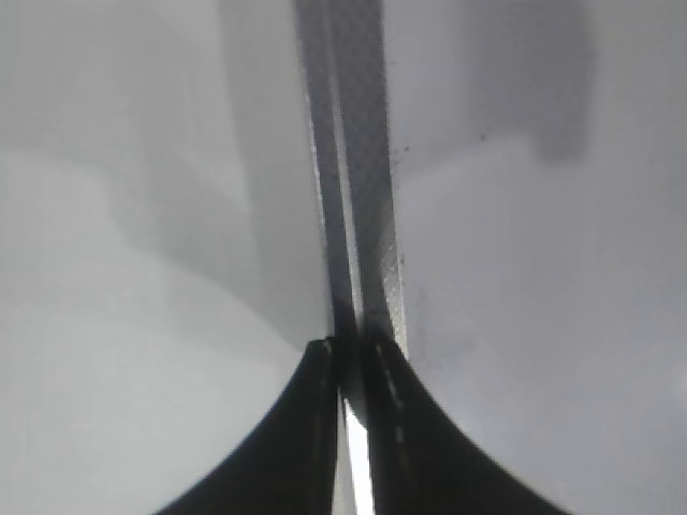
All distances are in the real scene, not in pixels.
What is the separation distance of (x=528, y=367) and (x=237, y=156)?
0.280ft

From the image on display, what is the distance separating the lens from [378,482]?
0.300 ft

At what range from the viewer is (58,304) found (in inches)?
4.69

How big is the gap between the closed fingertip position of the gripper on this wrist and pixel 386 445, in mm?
40

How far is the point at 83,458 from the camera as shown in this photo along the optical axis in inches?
5.10

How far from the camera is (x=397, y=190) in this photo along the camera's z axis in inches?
4.48

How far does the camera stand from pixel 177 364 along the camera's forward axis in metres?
0.12

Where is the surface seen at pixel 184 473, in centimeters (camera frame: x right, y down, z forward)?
(-4.0, 5.8, 13.3)

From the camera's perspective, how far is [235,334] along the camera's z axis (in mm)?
124

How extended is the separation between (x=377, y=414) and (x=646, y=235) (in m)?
0.08

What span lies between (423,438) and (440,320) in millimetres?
47

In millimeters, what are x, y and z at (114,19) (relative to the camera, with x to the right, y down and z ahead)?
(-45, -43, 105)

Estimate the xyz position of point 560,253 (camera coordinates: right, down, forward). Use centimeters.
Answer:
(5.0, 0.3, 12.3)

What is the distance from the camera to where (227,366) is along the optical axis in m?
0.13

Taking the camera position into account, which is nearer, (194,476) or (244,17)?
(244,17)

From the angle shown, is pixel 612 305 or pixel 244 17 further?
pixel 612 305

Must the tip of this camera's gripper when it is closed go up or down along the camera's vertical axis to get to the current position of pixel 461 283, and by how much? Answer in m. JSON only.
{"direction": "up", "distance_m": 0.025}

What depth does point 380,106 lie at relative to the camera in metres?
0.11

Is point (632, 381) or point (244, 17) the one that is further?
point (632, 381)

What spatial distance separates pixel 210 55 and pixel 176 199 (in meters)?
0.03

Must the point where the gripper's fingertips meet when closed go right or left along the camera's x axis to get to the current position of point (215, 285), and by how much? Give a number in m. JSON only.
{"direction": "left", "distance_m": 0.032}

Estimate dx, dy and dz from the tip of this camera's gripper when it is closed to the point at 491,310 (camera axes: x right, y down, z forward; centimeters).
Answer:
(3.2, -1.9, 0.5)

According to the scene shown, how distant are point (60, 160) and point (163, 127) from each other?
23mm

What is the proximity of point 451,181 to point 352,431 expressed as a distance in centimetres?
6.4

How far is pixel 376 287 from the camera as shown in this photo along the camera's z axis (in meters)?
0.12
